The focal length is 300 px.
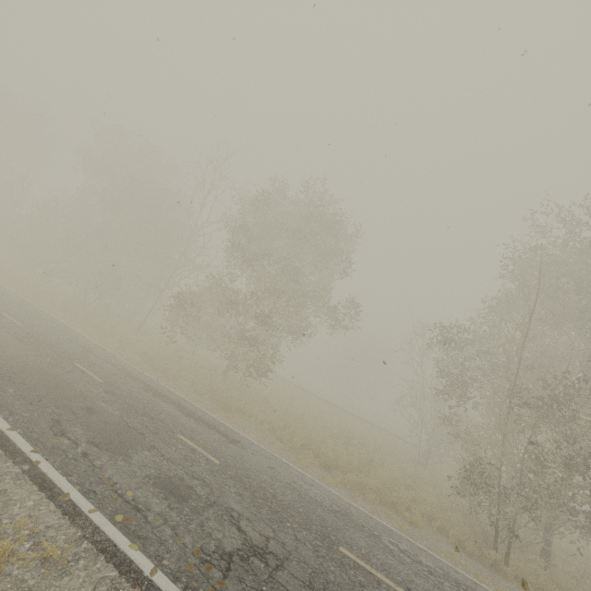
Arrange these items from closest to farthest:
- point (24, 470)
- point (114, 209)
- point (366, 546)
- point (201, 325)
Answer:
point (24, 470)
point (366, 546)
point (201, 325)
point (114, 209)

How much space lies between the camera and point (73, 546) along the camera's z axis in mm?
4066

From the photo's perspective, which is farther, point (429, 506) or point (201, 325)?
point (201, 325)

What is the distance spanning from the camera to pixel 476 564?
10070 mm

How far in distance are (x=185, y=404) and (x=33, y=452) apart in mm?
6634

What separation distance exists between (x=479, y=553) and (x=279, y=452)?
7844mm

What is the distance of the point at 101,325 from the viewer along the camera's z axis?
760 inches

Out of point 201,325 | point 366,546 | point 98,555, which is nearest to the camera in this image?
point 98,555

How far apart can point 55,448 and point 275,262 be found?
1418 centimetres

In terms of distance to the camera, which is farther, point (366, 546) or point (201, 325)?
point (201, 325)

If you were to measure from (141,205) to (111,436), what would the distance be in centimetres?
2369

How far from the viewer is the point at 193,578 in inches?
167

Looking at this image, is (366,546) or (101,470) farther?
(366,546)

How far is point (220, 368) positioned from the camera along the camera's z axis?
23.7 meters

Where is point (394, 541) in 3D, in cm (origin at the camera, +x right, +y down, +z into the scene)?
(280, 693, 832)

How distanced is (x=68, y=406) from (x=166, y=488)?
3460mm

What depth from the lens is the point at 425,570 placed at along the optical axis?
7461 mm

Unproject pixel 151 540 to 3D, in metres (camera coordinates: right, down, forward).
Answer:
(-2.22, 3.79, 4.57)

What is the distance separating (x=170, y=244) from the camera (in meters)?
28.9

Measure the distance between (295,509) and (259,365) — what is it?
37.2ft
